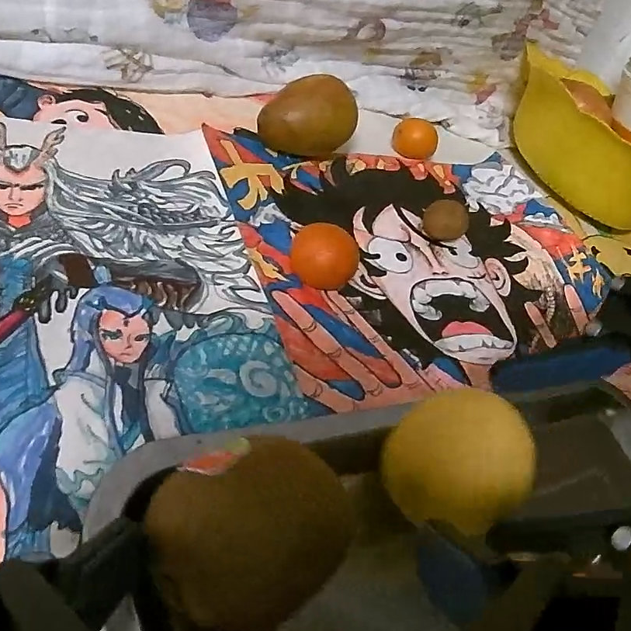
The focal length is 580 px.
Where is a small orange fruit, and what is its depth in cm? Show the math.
Position in the image: (324, 251)
Edges: (289, 249), (359, 263)
Apparent span = √((359 - 289)² + (263 - 249)²) = 71 px
Actual span ≈ 3.4 cm
Distance from the camera = focal length · actual span / apparent span = 580 · 3.4 / 71 = 27.8 cm
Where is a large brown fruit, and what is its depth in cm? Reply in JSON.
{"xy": [246, 542], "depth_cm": 13.9}
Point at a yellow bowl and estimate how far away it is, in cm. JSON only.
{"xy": [608, 178], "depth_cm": 41.4}
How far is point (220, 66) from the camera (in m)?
0.354
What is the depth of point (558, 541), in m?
0.174
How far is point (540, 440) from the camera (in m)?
0.272
